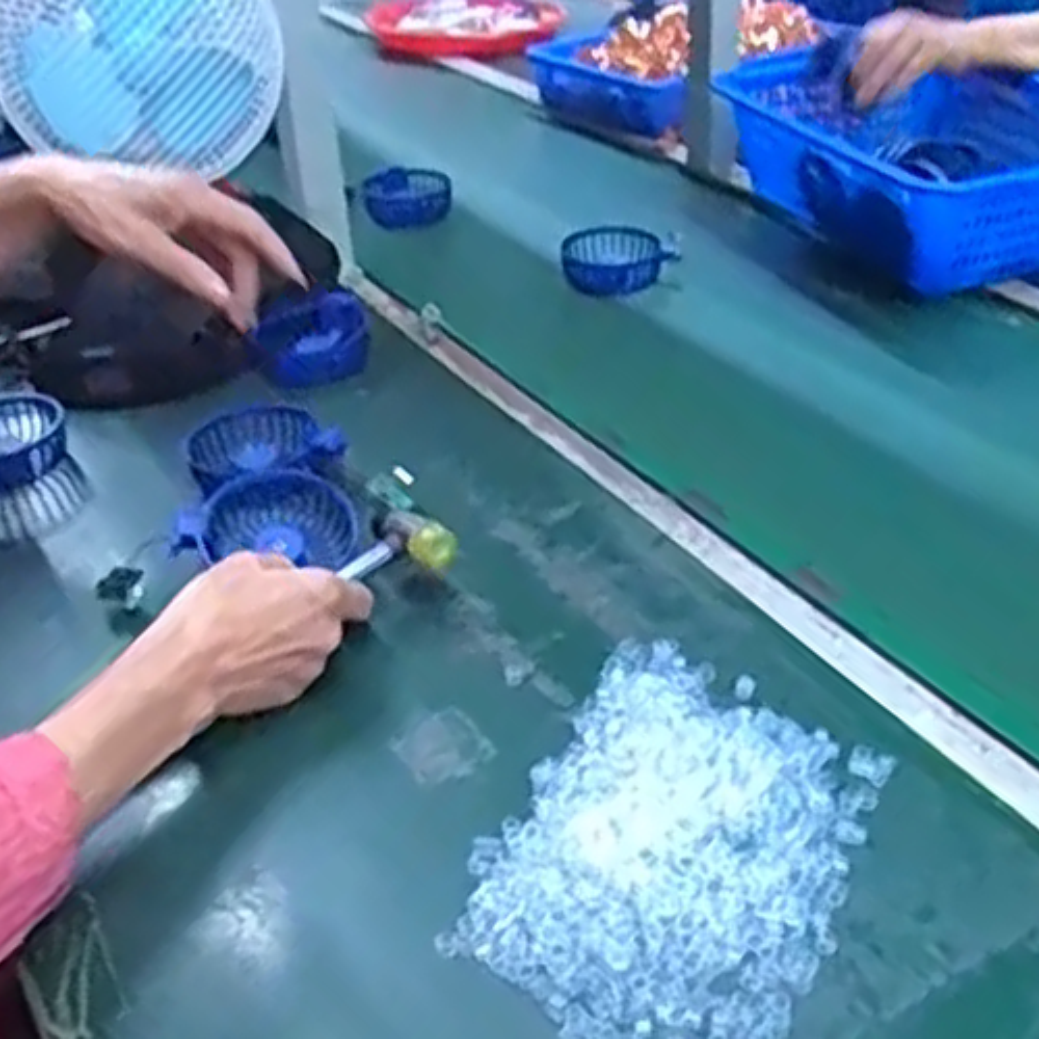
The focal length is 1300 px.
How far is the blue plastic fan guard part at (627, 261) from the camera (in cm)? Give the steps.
Endpoints: (560, 257), (679, 257)
Physical span ≈ 10.6 cm
Span in the image = 679 - 560 = 119 px
Distance from the camera = focal length * physical span / span in the image = 1300 * 10.6 / 119 = 115.8 cm
